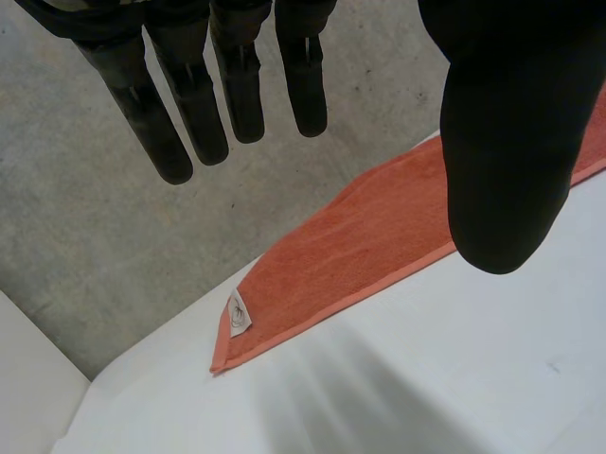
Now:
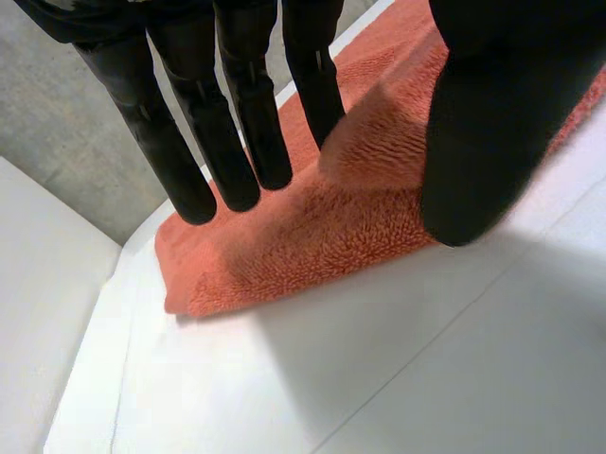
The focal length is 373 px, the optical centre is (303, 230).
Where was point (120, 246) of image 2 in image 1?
[89, 381]
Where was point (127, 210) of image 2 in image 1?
[104, 344]
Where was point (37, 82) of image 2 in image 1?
[51, 229]
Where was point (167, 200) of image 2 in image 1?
[143, 339]
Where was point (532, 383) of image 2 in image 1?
out of view
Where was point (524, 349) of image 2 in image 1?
out of view
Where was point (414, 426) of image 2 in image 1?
out of view
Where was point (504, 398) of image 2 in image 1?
out of view
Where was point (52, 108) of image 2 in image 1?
[58, 250]
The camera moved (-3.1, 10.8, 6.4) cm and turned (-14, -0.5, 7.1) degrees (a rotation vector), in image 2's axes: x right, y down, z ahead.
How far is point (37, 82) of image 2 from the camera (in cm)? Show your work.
In image 1: (51, 229)
Lens distortion: small
With the camera's turn undone = (51, 229) rotated by (14, 0.5, -7.1) degrees = (47, 169)
Parallax in y = 169 - 82 = 87 px
Pixels from centre = 169 - 230 = -61 px
Depth = (focal length · move down - pixels from centre · move ahead) / parallax = (373 · 10.8 - (-61) · 6.4) / 87 = (4028.4 - (-390.4)) / 87 = 4418.8 / 87 = 50.8 cm
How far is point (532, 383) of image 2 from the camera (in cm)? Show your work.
In image 1: out of view, so can't triangulate
Depth by eye ≈ 10.4 cm
